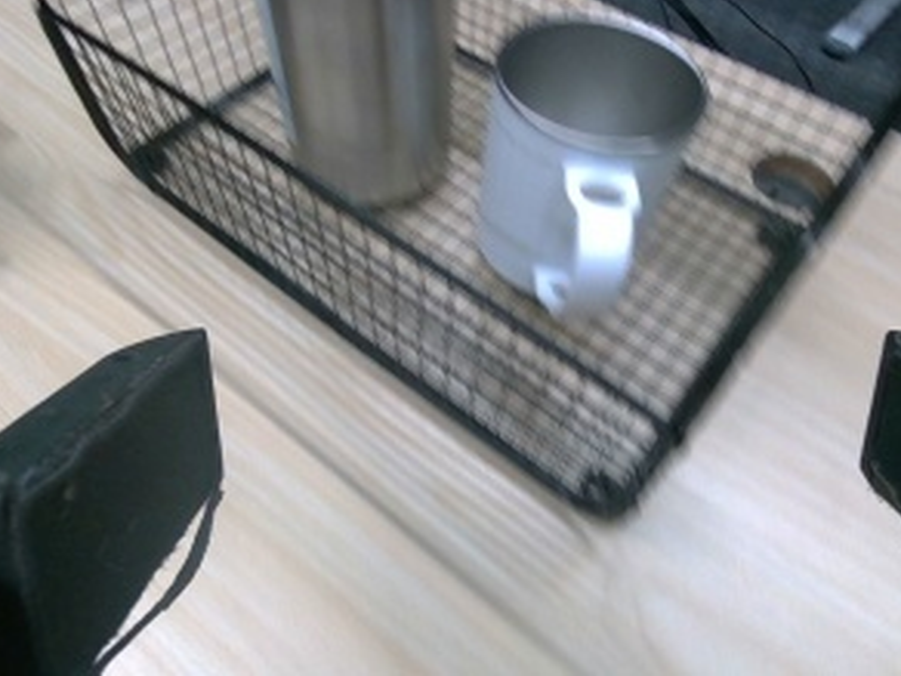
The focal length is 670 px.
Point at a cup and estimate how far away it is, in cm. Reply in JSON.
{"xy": [597, 94], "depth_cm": 29.0}
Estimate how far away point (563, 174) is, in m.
0.252
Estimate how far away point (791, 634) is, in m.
0.255
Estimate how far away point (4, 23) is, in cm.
44.2
